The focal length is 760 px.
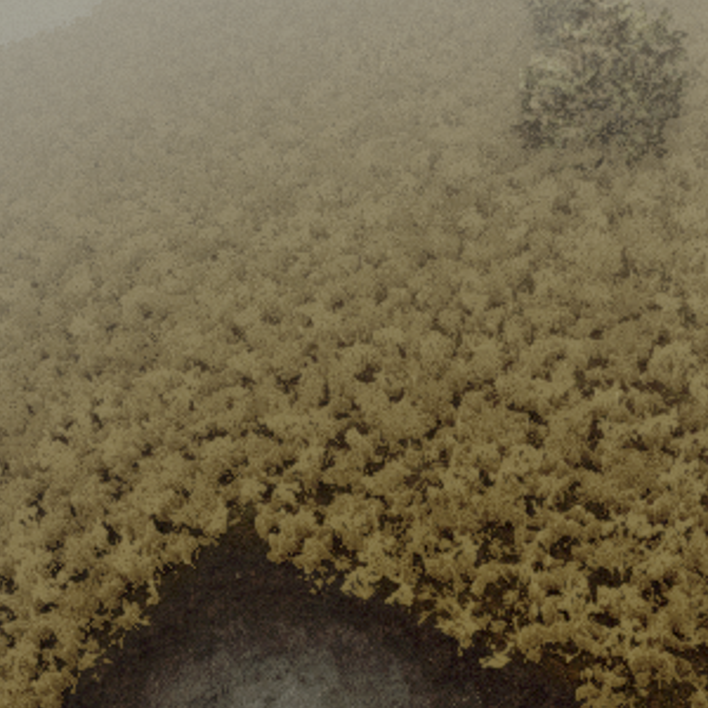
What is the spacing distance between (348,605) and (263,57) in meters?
20.3

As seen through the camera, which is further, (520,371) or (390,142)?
(390,142)

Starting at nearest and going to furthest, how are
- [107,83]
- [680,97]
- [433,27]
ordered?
1. [680,97]
2. [433,27]
3. [107,83]

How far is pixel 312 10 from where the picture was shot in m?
29.5

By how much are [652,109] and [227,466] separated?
10.9 metres

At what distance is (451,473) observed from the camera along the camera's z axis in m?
10.1

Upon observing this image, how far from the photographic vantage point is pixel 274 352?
43.3ft

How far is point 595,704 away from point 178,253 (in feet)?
41.2

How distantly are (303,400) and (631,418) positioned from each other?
4.84 metres

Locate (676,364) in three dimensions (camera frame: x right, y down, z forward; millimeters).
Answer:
(4523, 152, 10897)

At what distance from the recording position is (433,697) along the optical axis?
8556 mm

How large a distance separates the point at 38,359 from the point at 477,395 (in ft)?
30.1

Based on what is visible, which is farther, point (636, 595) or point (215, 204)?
point (215, 204)

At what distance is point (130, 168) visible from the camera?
2151 cm

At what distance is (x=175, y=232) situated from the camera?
17.8 metres

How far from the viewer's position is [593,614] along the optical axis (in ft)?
28.9

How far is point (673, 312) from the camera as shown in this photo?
474 inches

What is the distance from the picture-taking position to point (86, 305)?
16.6 metres

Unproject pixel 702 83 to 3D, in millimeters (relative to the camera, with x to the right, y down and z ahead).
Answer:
(7542, -5884, 16897)

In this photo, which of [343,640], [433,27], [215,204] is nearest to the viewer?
[343,640]

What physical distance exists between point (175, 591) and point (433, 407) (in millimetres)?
4520

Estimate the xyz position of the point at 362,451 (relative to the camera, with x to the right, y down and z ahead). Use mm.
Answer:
(102, 1464, 11286)

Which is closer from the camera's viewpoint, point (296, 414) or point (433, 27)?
point (296, 414)
